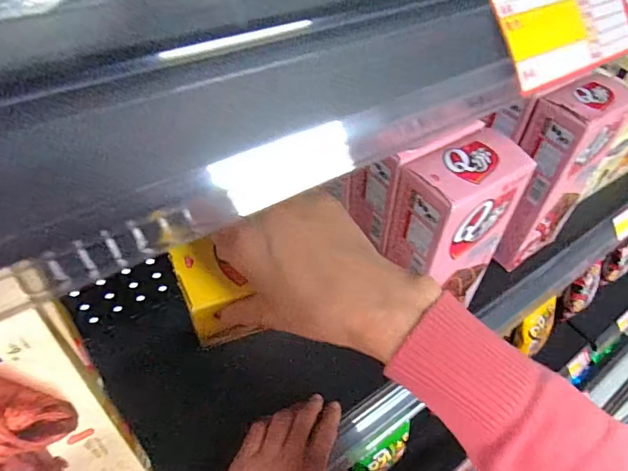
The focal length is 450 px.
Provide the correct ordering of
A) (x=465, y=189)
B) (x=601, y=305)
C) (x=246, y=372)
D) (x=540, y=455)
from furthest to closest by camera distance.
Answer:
(x=601, y=305) → (x=246, y=372) → (x=465, y=189) → (x=540, y=455)

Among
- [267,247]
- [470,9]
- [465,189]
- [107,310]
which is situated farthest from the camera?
[107,310]

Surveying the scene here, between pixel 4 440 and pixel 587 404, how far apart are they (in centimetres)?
35.5

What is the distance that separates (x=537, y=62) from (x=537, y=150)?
337 millimetres

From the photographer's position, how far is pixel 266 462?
1.243 ft

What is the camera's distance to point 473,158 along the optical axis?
0.360 meters

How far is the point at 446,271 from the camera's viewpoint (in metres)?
0.395

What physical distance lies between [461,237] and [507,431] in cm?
19.3

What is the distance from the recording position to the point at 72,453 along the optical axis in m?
0.327

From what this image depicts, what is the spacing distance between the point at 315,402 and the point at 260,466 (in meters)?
0.079

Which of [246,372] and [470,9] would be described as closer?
[470,9]

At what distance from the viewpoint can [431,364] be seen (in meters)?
0.223

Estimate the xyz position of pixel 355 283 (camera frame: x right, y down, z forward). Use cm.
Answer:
(2.4, 2.7, 24.4)

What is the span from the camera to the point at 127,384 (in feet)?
1.700

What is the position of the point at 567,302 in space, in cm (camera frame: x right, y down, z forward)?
(67.7, 17.8, 110.3)

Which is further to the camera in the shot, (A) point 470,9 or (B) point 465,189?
(B) point 465,189

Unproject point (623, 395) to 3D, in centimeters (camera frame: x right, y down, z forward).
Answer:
(68.1, 35.0, 87.3)

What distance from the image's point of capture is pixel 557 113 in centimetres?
42.7

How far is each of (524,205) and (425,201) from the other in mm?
210

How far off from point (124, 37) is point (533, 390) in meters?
0.222

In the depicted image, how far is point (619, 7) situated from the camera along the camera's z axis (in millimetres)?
182

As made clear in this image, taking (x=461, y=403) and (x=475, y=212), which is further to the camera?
(x=475, y=212)

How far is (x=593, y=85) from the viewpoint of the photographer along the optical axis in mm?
443
